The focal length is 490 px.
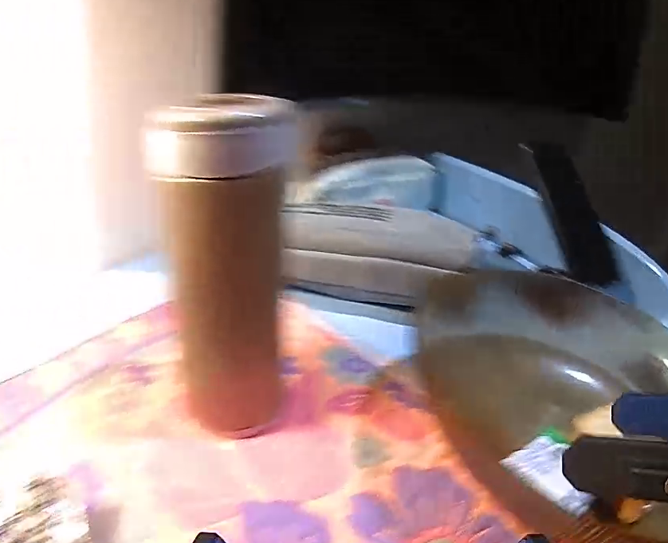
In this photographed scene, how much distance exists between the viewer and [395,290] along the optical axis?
1.386ft

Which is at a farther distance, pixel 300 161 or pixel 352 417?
pixel 300 161

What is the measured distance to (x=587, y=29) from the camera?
67.5cm

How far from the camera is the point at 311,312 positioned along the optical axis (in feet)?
1.44

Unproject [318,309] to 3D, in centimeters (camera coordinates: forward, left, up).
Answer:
(44.6, 1.4, -3.5)

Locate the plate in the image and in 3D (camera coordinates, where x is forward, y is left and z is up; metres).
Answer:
(522, 360), at (0.383, -0.157, -0.068)

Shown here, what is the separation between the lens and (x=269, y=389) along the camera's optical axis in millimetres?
294

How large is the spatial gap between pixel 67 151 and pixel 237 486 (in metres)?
0.35

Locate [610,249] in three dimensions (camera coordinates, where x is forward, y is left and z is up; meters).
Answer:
(0.463, -0.286, 0.040)

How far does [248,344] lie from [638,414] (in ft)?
0.66

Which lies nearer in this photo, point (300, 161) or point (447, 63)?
point (447, 63)

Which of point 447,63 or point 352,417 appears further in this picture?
point 447,63

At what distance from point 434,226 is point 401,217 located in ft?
0.10

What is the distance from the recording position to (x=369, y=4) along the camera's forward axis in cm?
42.9

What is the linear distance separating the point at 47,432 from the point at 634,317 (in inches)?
18.60

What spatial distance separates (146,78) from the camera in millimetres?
437

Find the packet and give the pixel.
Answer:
[536,459]

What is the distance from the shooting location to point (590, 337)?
0.39m

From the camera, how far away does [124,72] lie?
42.0cm
